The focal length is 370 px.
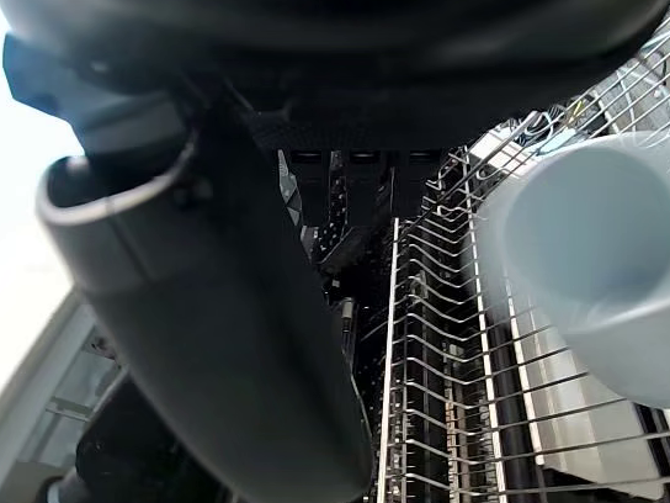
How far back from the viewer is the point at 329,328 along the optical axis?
2.86 inches

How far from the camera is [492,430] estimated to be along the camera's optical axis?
12.15 inches

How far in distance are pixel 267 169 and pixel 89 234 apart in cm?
2.5

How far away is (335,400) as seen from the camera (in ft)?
0.23

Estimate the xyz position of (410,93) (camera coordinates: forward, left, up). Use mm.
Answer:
(56, -11, 24)

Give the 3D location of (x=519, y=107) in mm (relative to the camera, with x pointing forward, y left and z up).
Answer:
(60, -30, 23)

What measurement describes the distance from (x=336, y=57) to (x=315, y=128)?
0.069 ft

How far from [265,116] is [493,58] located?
3.6cm

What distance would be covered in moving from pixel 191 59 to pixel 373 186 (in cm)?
9.1

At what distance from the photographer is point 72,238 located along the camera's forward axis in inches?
1.89

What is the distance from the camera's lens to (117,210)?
0.05 m

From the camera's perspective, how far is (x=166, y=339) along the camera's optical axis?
0.176 feet

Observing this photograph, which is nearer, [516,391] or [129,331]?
[129,331]

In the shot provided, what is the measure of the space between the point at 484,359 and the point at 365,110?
0.34 m

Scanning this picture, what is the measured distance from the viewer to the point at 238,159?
0.05 m

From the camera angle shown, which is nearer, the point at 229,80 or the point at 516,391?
the point at 229,80

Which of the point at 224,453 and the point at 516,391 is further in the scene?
the point at 516,391

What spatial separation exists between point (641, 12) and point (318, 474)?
0.09 meters

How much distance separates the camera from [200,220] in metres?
0.05

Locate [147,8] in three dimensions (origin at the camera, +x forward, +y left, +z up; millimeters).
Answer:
(41, 21, 27)

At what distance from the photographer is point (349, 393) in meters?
0.08
